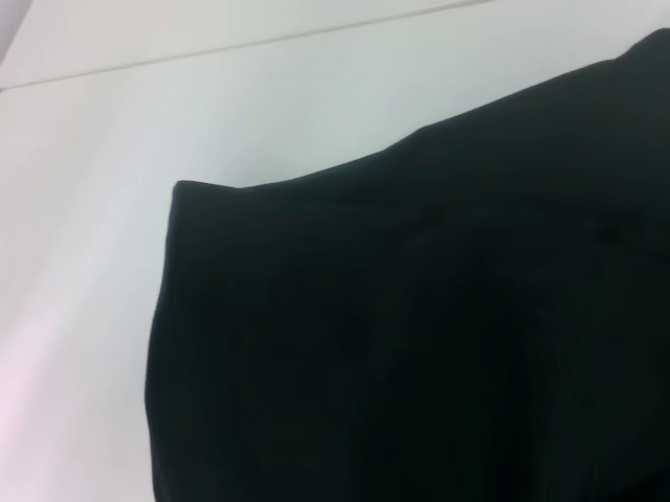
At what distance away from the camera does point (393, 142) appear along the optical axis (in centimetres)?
32.3

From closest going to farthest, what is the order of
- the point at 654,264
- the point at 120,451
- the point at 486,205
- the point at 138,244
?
the point at 654,264, the point at 486,205, the point at 120,451, the point at 138,244

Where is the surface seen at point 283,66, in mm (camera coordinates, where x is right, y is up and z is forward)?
(-36, 117, 397)

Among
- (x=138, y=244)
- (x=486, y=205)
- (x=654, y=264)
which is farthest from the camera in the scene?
(x=138, y=244)

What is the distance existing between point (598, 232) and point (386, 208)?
9.2cm

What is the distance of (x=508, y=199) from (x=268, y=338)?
0.118 meters

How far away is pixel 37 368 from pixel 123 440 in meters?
0.106

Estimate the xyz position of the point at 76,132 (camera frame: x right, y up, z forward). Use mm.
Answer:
(-210, 96, 508)

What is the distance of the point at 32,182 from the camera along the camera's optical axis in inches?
20.19

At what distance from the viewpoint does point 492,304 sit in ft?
0.818

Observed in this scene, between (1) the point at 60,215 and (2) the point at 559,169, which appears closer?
(2) the point at 559,169

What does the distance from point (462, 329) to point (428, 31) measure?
174 mm

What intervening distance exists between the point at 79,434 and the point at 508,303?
0.256 metres

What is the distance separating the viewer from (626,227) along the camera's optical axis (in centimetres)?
24.2

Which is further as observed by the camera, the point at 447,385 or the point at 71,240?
the point at 71,240

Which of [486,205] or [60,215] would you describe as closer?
[486,205]

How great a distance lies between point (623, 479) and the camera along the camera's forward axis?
0.205 meters

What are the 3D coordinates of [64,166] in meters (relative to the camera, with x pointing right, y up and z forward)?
(-0.215, 0.067, 0.496)

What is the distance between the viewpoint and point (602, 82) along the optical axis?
270 mm

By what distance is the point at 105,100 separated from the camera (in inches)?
19.78

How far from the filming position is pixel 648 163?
244mm

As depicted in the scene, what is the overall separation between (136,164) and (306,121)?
14.5cm

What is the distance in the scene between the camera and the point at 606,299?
23.2cm
